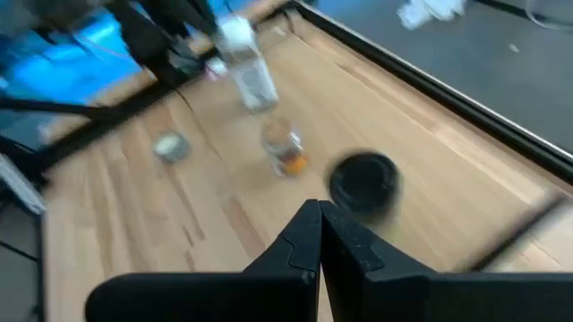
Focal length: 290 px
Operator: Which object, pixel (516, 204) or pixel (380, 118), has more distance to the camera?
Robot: Pixel (380, 118)
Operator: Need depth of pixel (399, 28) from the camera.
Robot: 186.8 cm
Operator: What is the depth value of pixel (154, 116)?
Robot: 67.9 cm
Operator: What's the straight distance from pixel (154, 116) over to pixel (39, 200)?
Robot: 29.1 cm
